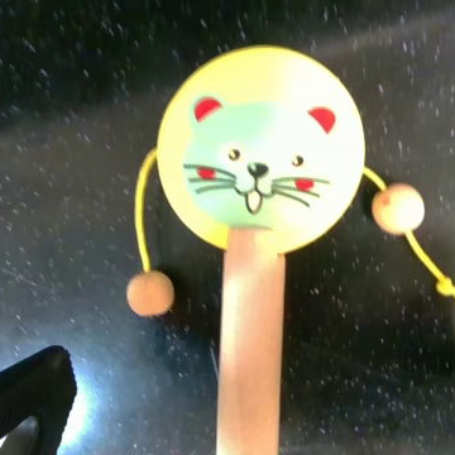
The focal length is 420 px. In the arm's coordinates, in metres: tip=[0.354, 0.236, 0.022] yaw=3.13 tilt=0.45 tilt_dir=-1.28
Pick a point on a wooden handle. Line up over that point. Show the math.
Wooden handle: pixel (248, 354)
Spot straight below the gripper: (267, 358)
Gap right in the picture ≈ -0.004 m
Gap up in the picture ≈ 0.002 m
Picture right, in the arm's axes = (cos(yaw), sin(yaw)) = (cos(3.13), sin(3.13)) = (-1.000, 0.012)
Picture up, in the arm's axes = (-sin(yaw), cos(yaw)) = (-0.012, -1.000)
Move = gap right × picture right + gap up × picture up = -0.004 × (-1.000, 0.012) + 0.002 × (-0.012, -1.000) = (0.004, -0.002) m
Goal = tip + move = (0.354, 0.236) + (0.004, -0.002) = (0.358, 0.234) m
Distance to move = √(0.004² + (-0.002)²) = 0.004 m
Lined up before the move (within 0.02 m)? 0.004 < 0.02, so yes
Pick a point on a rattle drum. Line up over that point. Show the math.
Rattle drum: pixel (257, 171)
Spot straight below the gripper: (267, 358)
Gap right in the picture ≈ -0.004 m
Gap up in the picture ≈ 0.044 m
Picture right, in the arm's axes = (cos(yaw), sin(yaw)) = (cos(3.13), sin(3.13)) = (-1.000, 0.012)
Picture up, in the arm's axes = (-sin(yaw), cos(yaw)) = (-0.012, -1.000)
Move = gap right × picture right + gap up × picture up = -0.004 × (-1.000, 0.012) + 0.044 × (-0.012, -1.000) = (0.003, -0.044) m
Goal = tip + move = (0.354, 0.236) + (0.003, -0.044) = (0.357, 0.192) m
Distance to move = √(0.003² + (-0.044)²) = 0.044 m
Lined up before the move (within 0.02 m)? 0.044 ≥ 0.02, so no
